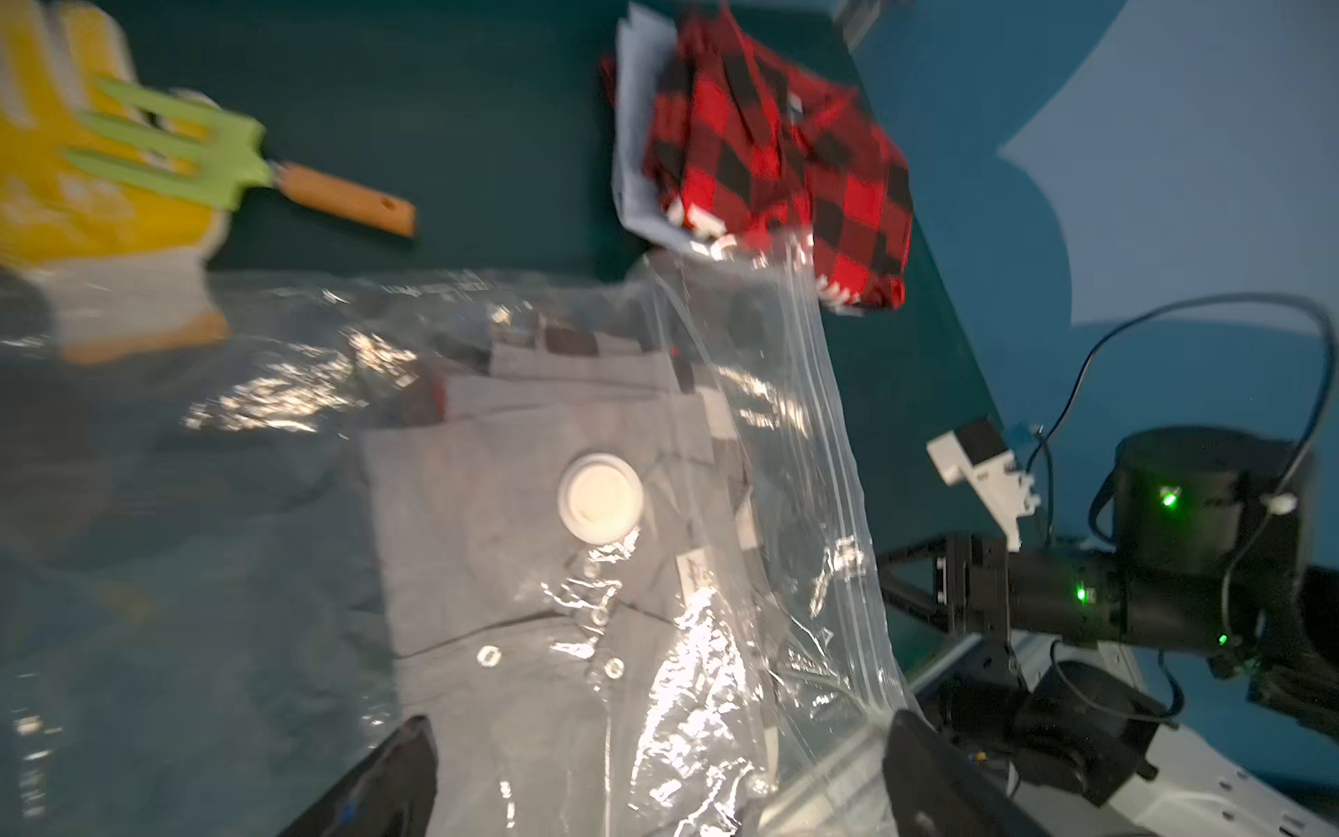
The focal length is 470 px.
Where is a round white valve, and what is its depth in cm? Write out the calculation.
Pixel: (600, 497)
Endpoints: (569, 466), (633, 531)
Apparent size = √((633 - 569)² + (531 - 466)²) = 91 px
Real size ≈ 5.5 cm
Distance = focal length × real size / apparent size = 470 × 5.5 / 91 = 28.4 cm
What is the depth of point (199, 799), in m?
0.249
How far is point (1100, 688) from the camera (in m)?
0.362
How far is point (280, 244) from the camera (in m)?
0.326
